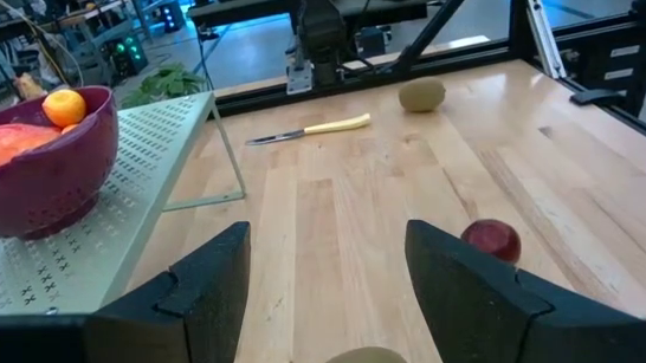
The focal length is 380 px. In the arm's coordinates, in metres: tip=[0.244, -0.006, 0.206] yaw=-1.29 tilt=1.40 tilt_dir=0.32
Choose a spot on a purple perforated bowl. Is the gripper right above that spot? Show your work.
Purple perforated bowl: pixel (28, 198)
Going straight down, the gripper lands: below the image
Offset right in the image ≈ -0.172 m
Offset up in the image ≈ 0.097 m
Image right, in the arm's axes = (cos(yaw), sin(yaw)) = (cos(-1.29), sin(-1.29)) = (0.277, -0.961)
Image up, in the arm's axes = (-sin(yaw), cos(yaw)) = (0.961, 0.277)
Move = offset right * image right + offset up * image up = -0.172 * (0.277, -0.961) + 0.097 * (0.961, 0.277) = (0.046, 0.192) m
Goal = tip + move = (0.244, -0.006) + (0.046, 0.192) = (0.290, 0.186) m
Distance to move = sqrt(0.046^2 + 0.192^2) = 0.197 m
Lined up (within 0.02 m)? 0.197 >= 0.02, so no
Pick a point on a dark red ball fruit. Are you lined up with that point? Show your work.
Dark red ball fruit: pixel (489, 234)
Going straight down, the gripper lands: below the image
Offset right in the image ≈ 0.125 m
Offset up in the image ≈ 0.171 m
Image right, in the arm's axes = (cos(yaw), sin(yaw)) = (cos(-1.29), sin(-1.29)) = (0.277, -0.961)
Image up, in the arm's axes = (-sin(yaw), cos(yaw)) = (0.961, 0.277)
Move = offset right * image right + offset up * image up = 0.125 * (0.277, -0.961) + 0.171 * (0.961, 0.277) = (0.199, -0.073) m
Goal = tip + move = (0.244, -0.006) + (0.199, -0.073) = (0.443, -0.079) m
Distance to move = sqrt(0.199^2 + (-0.073)^2) = 0.212 m
Lined up (within 0.02 m)? 0.212 >= 0.02, so no
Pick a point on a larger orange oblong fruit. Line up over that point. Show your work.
Larger orange oblong fruit: pixel (1, 141)
Going straight down, the gripper lands: below the image
Offset right in the image ≈ -0.212 m
Offset up in the image ≈ 0.148 m
Image right, in the arm's axes = (cos(yaw), sin(yaw)) = (cos(-1.29), sin(-1.29)) = (0.277, -0.961)
Image up, in the arm's axes = (-sin(yaw), cos(yaw)) = (0.961, 0.277)
Move = offset right * image right + offset up * image up = -0.212 * (0.277, -0.961) + 0.148 * (0.961, 0.277) = (0.084, 0.245) m
Goal = tip + move = (0.244, -0.006) + (0.084, 0.245) = (0.328, 0.239) m
Distance to move = sqrt(0.084^2 + 0.245^2) = 0.259 m
Lined up before the move (within 0.02 m)? 0.259 >= 0.02, so no
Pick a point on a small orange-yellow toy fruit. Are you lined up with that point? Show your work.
Small orange-yellow toy fruit: pixel (65, 108)
Going straight down, the gripper lands: below the image
Offset right in the image ≈ -0.196 m
Offset up in the image ≈ 0.203 m
Image right, in the arm's axes = (cos(yaw), sin(yaw)) = (cos(-1.29), sin(-1.29)) = (0.277, -0.961)
Image up, in the arm's axes = (-sin(yaw), cos(yaw)) = (0.961, 0.277)
Move = offset right * image right + offset up * image up = -0.196 * (0.277, -0.961) + 0.203 * (0.961, 0.277) = (0.141, 0.245) m
Goal = tip + move = (0.244, -0.006) + (0.141, 0.245) = (0.385, 0.239) m
Distance to move = sqrt(0.141^2 + 0.245^2) = 0.283 m
Lined up (within 0.02 m)? 0.283 >= 0.02, so no
